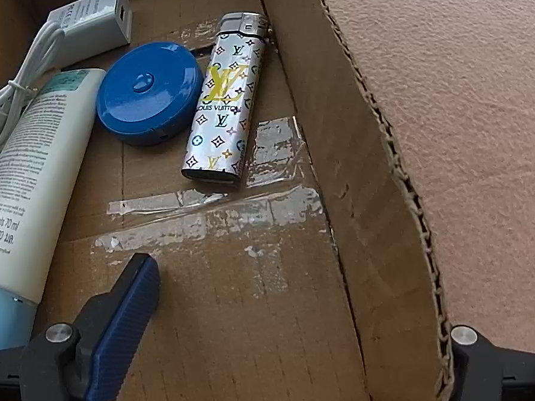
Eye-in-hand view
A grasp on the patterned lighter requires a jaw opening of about 2 centimetres.
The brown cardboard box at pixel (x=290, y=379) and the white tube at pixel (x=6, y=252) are 12 centimetres apart.
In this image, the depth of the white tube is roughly 12 centimetres.
